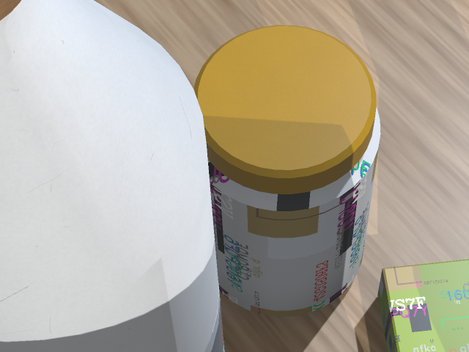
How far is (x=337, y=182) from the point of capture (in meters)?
0.427

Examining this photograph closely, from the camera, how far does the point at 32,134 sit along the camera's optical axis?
235 millimetres

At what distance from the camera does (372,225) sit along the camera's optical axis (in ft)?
1.740

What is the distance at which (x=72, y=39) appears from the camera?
238 mm

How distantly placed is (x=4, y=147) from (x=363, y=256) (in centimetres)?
30.8

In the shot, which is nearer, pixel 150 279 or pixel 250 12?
pixel 150 279

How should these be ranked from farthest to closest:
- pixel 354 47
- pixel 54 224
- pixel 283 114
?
pixel 354 47 > pixel 283 114 > pixel 54 224

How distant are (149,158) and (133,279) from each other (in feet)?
0.086

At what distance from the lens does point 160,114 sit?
262 mm

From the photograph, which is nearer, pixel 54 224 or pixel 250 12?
pixel 54 224

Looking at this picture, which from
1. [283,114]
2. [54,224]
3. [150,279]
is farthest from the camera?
[283,114]

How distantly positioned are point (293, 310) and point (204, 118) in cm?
11.3

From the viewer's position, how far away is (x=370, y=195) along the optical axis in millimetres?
463

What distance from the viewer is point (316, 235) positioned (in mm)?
445

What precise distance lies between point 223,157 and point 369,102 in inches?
2.15

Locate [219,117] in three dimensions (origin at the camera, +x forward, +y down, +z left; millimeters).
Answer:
(422, -20, 5)

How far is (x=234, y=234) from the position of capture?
0.452m

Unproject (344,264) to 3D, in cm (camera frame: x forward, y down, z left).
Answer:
(48.3, 3.5, -4.4)

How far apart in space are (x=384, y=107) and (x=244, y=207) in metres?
0.153

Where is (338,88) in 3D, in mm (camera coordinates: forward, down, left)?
(427, -31, -36)

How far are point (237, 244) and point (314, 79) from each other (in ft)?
0.234

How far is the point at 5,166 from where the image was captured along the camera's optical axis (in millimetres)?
236

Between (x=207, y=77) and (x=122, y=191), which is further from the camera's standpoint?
(x=207, y=77)
